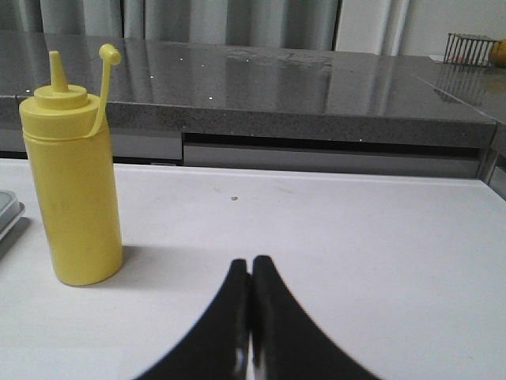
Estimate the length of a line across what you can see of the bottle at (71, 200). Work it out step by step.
Actual span: about 17.5 cm
Edge pixels: (70, 85), (72, 284)
Span in pixels = sqrt((72 - 70)^2 + (284 - 85)^2) = 199 px
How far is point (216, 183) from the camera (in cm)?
55.3
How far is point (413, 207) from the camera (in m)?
0.52
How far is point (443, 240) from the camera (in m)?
0.46
